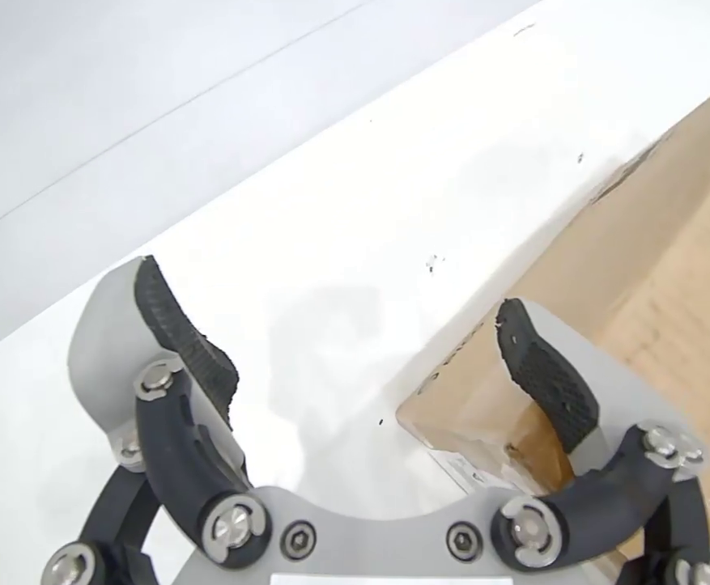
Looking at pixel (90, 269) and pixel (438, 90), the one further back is pixel (90, 269).
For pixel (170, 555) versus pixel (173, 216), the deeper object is pixel (173, 216).
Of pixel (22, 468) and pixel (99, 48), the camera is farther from pixel (99, 48).
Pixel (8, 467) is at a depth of 22.2 cm.
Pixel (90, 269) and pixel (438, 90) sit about 90.2 cm from each other.
